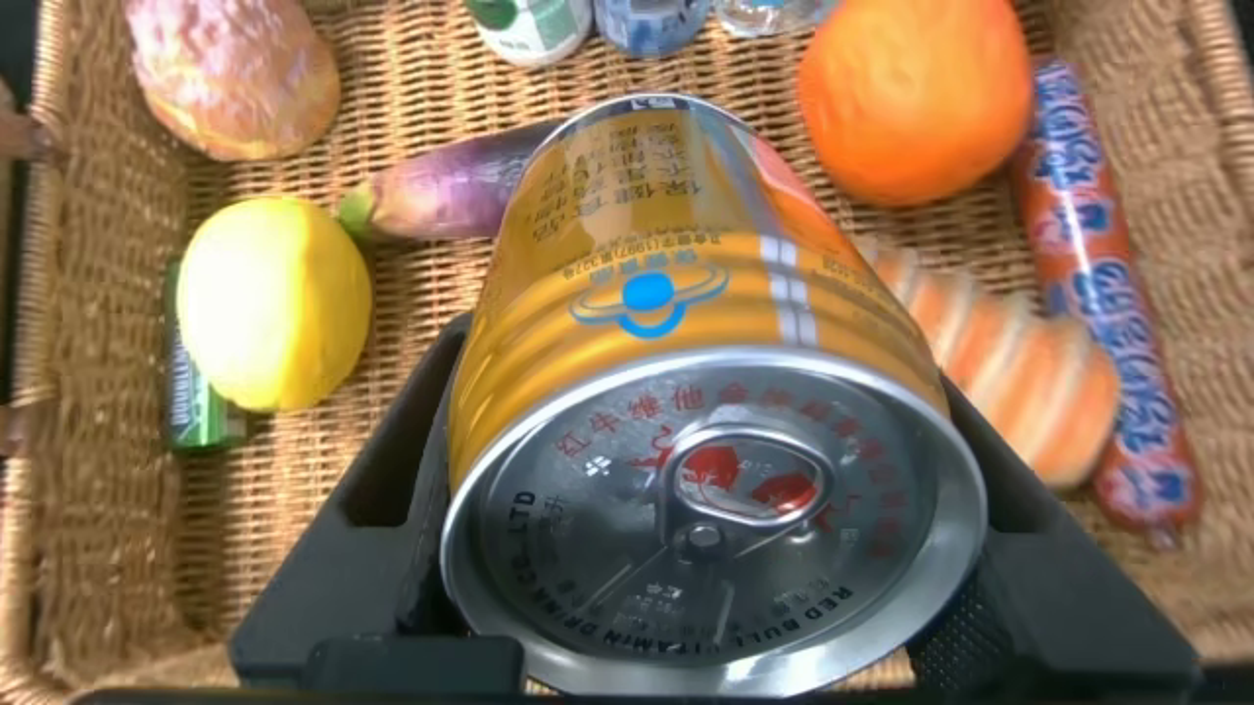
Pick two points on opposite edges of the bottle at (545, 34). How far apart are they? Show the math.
True size ~ 4.5 cm
Edges: (481, 34), (588, 34)
Size in the image = 588 - 481 = 107 px
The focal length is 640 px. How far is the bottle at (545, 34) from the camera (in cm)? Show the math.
Distance from the camera = focal length * true size / size in the image = 640 * 4.5 / 107 = 26.9 cm
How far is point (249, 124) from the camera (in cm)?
25.9
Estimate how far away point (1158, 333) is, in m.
0.211
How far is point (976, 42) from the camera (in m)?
0.188
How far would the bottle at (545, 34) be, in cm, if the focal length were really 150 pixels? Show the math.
Distance from the camera = focal length * true size / size in the image = 150 * 4.5 / 107 = 6.3 cm
